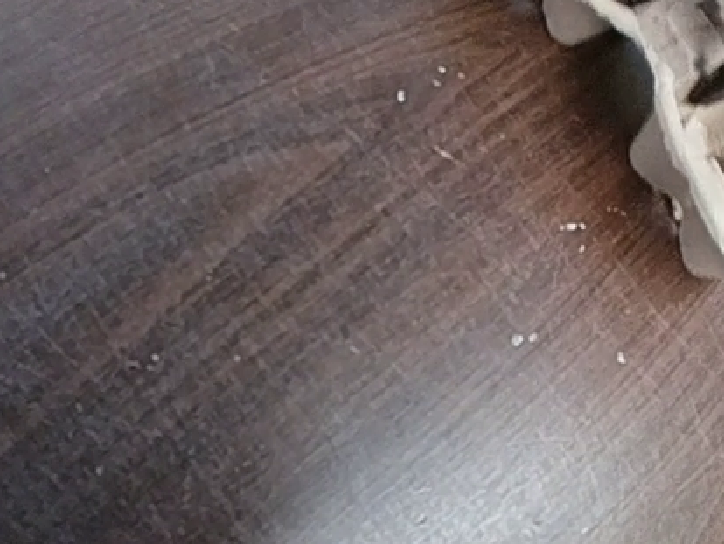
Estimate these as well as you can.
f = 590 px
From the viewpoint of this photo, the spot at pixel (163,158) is 7 inches away.
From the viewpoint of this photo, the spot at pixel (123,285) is 6 inches away.
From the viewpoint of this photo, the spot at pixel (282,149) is 7 inches away.
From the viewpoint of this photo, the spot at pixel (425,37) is 8 inches away.
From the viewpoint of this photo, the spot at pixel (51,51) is 7 inches away.
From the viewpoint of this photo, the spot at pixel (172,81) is 7 inches away.
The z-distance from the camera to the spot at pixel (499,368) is 7 inches.
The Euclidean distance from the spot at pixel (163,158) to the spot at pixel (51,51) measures 2 inches.
